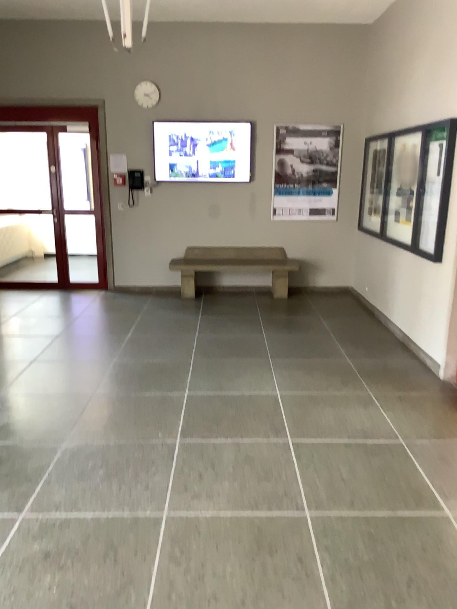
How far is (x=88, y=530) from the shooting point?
2.32 m

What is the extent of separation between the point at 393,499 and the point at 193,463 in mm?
1071

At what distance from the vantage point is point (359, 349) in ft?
15.2

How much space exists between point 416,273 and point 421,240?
314 millimetres

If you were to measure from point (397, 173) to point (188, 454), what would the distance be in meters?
3.50

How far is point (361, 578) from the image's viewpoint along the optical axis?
6.73 ft

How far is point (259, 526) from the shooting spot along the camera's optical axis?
235 cm

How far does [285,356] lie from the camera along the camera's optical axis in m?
4.45

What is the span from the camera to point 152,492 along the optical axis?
2.59 meters

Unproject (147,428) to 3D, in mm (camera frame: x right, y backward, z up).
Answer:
(-510, -3221, -833)

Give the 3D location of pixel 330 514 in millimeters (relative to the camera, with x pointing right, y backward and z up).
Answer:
(498, -2430, -1041)

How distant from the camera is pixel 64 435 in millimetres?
3131

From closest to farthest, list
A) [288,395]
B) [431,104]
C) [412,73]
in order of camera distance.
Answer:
[288,395], [431,104], [412,73]

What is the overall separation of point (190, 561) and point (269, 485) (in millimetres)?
653

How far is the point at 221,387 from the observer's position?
12.6ft

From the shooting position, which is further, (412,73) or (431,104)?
(412,73)

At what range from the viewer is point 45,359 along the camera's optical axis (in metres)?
4.36

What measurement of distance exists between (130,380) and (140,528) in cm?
169

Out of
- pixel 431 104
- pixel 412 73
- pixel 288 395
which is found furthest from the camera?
pixel 412 73

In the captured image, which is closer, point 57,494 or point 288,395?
point 57,494

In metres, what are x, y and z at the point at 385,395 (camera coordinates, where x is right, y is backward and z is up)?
(1.16, -3.71, -0.71)

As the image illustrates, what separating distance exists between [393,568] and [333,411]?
4.59 feet
